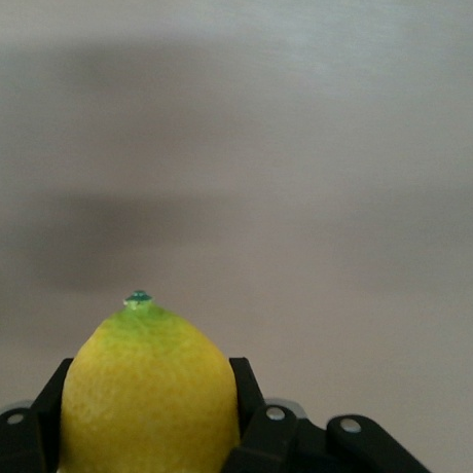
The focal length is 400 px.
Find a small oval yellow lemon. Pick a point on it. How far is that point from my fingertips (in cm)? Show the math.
Where the fingertips would meet: at (156, 372), depth ≈ 16.4 cm
Small oval yellow lemon: at (149, 405), depth ≈ 11.2 cm
Ahead = object depth - fingertip depth = 11.2 - 16.4 = -5.2 cm
Right of the fingertips ≈ 0.2 cm
Down from the fingertips ≈ -1.0 cm
Total distance = √(ahead² + right² + down²) = √((-5.2)² + 0.2² + (-1.0)²) = 5.3 cm
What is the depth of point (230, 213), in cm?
29.7
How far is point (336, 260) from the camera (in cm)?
30.5
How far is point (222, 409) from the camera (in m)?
0.119
